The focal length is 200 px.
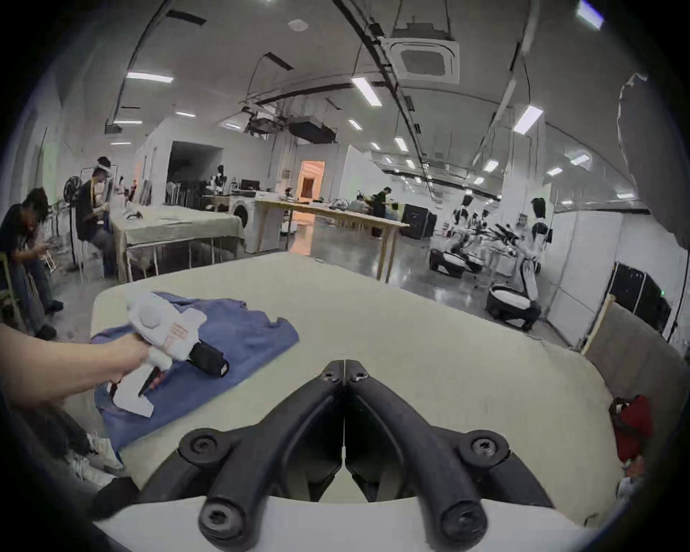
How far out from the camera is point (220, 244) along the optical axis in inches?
74.44

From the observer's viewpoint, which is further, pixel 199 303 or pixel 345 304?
pixel 345 304

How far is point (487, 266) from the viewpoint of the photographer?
3.622m

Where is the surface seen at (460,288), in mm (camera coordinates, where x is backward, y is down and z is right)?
(-2899, 185, 1835)

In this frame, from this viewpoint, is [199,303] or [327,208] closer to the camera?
[199,303]

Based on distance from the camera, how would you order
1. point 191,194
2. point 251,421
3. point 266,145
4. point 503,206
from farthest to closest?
point 266,145 > point 191,194 > point 503,206 > point 251,421

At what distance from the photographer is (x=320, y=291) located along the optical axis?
32.15 inches

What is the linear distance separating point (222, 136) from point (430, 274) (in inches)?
294.06

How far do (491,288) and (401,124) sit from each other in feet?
23.456

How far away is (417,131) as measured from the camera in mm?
6777

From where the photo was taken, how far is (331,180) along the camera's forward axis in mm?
6664

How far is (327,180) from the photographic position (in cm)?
673.9

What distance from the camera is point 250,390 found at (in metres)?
0.324

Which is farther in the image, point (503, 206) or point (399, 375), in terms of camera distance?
point (503, 206)

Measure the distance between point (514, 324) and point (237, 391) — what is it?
2601mm

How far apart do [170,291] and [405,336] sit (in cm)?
83.0

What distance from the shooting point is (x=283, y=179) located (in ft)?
22.907

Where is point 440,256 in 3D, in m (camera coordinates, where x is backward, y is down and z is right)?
(-3.313, -0.350, 1.676)

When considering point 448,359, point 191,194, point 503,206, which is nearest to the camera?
point 448,359

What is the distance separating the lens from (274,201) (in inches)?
84.32

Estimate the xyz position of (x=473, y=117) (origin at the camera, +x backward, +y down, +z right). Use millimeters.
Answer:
(-4399, -5177, 4178)

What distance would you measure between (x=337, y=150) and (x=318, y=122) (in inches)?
49.35

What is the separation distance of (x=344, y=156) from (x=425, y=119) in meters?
3.563
